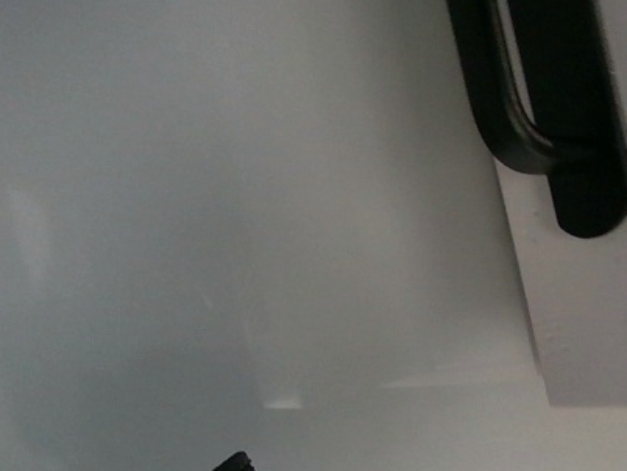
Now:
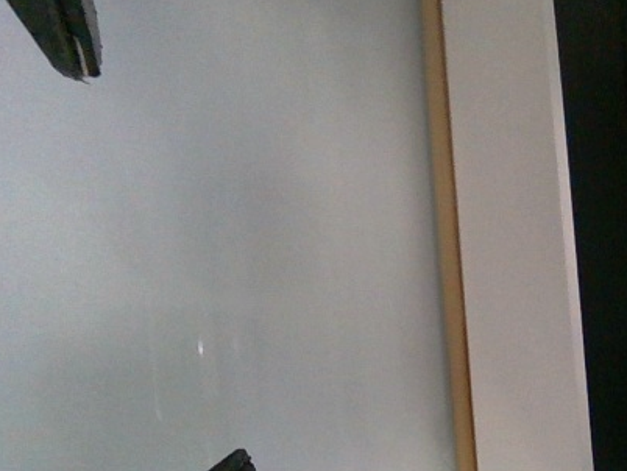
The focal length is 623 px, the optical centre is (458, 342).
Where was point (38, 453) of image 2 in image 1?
[281, 252]
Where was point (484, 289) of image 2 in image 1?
hidden
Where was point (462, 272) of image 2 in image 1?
hidden
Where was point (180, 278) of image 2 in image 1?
[342, 150]
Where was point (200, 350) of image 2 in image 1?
[359, 196]
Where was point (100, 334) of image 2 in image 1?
[305, 183]
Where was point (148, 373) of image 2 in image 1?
[333, 208]
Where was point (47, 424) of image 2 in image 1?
[284, 236]
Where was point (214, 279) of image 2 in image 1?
[361, 152]
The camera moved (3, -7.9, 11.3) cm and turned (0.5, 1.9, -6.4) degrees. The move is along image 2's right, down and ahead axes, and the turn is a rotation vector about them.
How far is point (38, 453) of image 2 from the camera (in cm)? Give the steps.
Same point in image 1: (281, 252)
Lens distortion: small
Without the rotation = (281, 252) rotated by (-0.5, -1.9, 6.4) degrees = (270, 236)
Shift in x = 270 - 38 = 232 px
Pixels from centre = 270 - 458 = -188 px
Depth = (focal length * move right - pixels from centre * move ahead) / shift = (623 * 3 - (-188) * 11.3) / 232 = (1869 - (-2124.4)) / 232 = 3993.4 / 232 = 17.2 cm
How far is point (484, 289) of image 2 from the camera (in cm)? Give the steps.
Same point in image 1: hidden, so can't triangulate
Estimated depth ~ 23.1 cm
